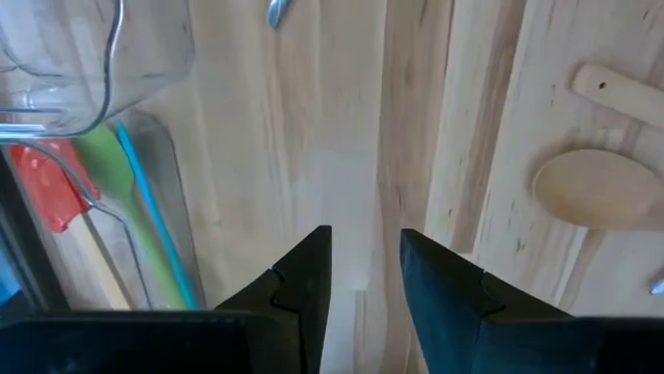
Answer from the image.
Along the gripper's forward direction, how far do the fingertips have left to the pale wooden utensil at [598, 191]?
About 0.141 meters

Looking at this frame, should the TCP go left to align with the green spatula handle at [148, 244]? Yes or no?
Yes

My fingers vs the pale wooden utensil at [598, 191]: how far apart, left to right?
Right by 0.190 meters

How far back from the lens is the green spatula handle at [148, 244]?
About 0.313 meters

